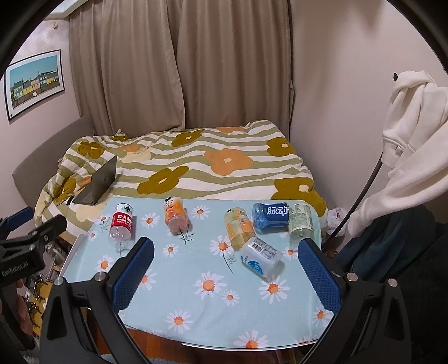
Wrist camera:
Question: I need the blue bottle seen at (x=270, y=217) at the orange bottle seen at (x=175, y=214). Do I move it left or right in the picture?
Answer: Left.

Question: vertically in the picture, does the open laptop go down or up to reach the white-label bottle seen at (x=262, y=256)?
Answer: Down.

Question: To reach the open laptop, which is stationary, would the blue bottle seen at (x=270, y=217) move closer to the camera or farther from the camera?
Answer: Farther.

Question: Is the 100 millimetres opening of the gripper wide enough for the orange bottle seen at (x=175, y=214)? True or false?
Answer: True.

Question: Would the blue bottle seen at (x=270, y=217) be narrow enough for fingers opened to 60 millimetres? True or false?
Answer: False.

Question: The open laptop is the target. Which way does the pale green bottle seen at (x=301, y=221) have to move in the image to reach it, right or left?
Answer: Left.

